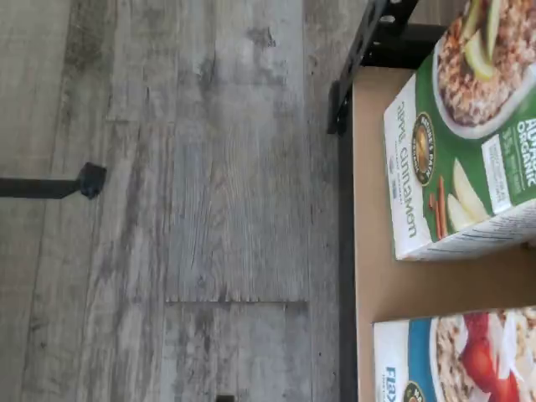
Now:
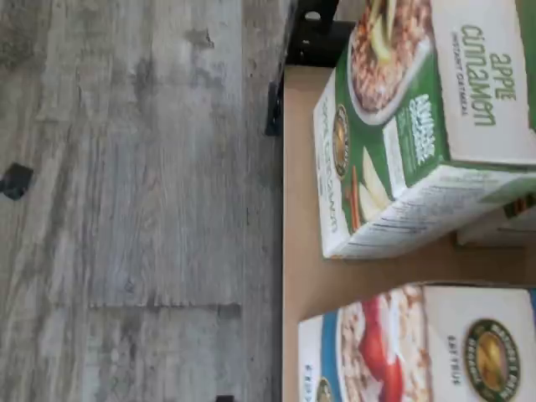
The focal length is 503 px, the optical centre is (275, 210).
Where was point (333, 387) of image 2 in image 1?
[426, 392]
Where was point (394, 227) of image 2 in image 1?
[482, 237]
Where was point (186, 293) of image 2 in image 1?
[255, 289]
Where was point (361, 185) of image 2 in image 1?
[450, 196]
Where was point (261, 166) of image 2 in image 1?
[324, 164]
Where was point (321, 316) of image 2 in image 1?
[405, 322]
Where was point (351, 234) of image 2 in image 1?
[434, 242]
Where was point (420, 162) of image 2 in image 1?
[531, 183]
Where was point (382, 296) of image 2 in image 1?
[493, 314]
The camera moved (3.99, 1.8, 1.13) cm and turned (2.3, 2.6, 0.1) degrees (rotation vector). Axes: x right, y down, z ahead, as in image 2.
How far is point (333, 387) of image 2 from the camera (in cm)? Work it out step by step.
In image 1: (426, 392)
Lens distortion: small
Without the rotation = (426, 392) rotated by (-2.3, -2.6, -0.1) degrees = (404, 412)
Parallax in x = 404 − 333 = 71 px
Pixels from centre = 404 − 275 = 129 px
Depth = (focal length × move right − pixels from centre × move ahead) / parallax = (503 × 3.99 − 129 × 1.13) / 71 = (2006.97 − 145.77) / 71 = 1861.2 / 71 = 26.2 cm
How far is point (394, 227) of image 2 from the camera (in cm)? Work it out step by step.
In image 1: (482, 237)
Lens distortion: small
Without the rotation = (482, 237) rotated by (-2.3, -2.6, -0.1) degrees = (456, 256)
Parallax in x = 456 − 394 = 62 px
Pixels from centre = 456 − 275 = 181 px
Depth = (focal length × move right − pixels from centre × move ahead) / parallax = (503 × 3.99 − 181 × 1.13) / 62 = (2006.97 − 204.53) / 62 = 1802.44 / 62 = 29.1 cm
